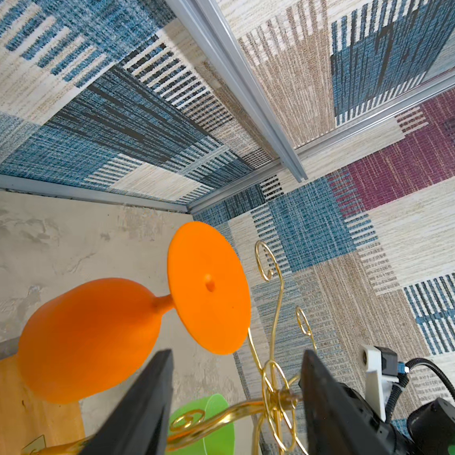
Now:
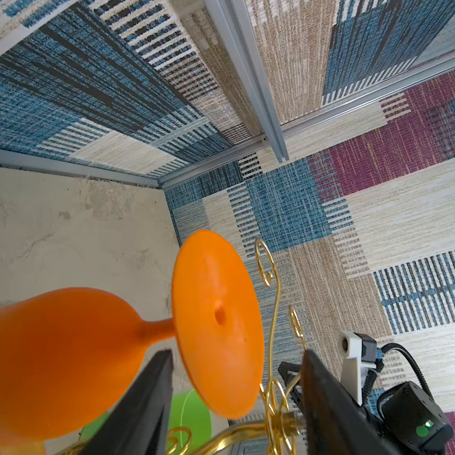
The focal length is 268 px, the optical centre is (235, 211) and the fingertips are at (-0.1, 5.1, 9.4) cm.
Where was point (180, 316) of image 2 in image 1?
[176, 284]
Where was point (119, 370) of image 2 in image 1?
[141, 333]
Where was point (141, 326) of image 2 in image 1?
[154, 300]
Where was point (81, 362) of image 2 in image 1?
[112, 327]
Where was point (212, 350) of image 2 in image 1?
[206, 312]
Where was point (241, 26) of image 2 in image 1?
[239, 69]
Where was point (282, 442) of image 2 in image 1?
[280, 416]
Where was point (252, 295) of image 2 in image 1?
[240, 273]
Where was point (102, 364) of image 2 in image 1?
[127, 330]
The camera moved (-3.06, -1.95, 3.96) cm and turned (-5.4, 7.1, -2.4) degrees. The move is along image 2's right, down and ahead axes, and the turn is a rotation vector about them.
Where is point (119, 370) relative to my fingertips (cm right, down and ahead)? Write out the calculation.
Same point in image 1: (141, 333)
Lens distortion: small
Without the rotation = (141, 333) rotated by (5.4, -7.1, 2.4) degrees = (102, 304)
Shift in y = 304 - 370 = -66 px
Pixels from centre = 304 - 211 = 93 px
Depth = (focal length * move down - pixels from centre * move ahead) / shift = (268 * (-1.95) - 93 * 3.96) / (-66) = (-522.6 - 368.28) / (-66) = -890.88 / (-66) = 13.5 cm
Right of the camera: about -5.8 cm
Down from the camera: about 7.5 cm
Offset = (right, down, depth) - fingertips = (-5.8, 7.5, 13.5) - (-0.1, 5.1, 9.4) = (-5.7, 2.4, 4.1) cm
Would closing now pinch that exact spot? no
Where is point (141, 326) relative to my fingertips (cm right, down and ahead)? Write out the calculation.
Same point in image 1: (154, 300)
Lens distortion: small
Without the rotation = (154, 300) rotated by (5.4, -7.1, 2.4) degrees = (116, 272)
Shift in y = 272 - 326 = -54 px
Pixels from centre = 272 - 211 = 61 px
Depth = (focal length * move down - pixels from centre * move ahead) / shift = (268 * (-1.95) - 61 * 3.96) / (-54) = (-522.6 - 241.56) / (-54) = -764.16 / (-54) = 14.2 cm
Right of the camera: about -5.0 cm
Down from the camera: about 5.7 cm
Offset = (right, down, depth) - fingertips = (-5.0, 5.7, 14.2) - (-0.1, 5.1, 9.4) = (-4.9, 0.6, 4.8) cm
Would closing now pinch that exact spot? no
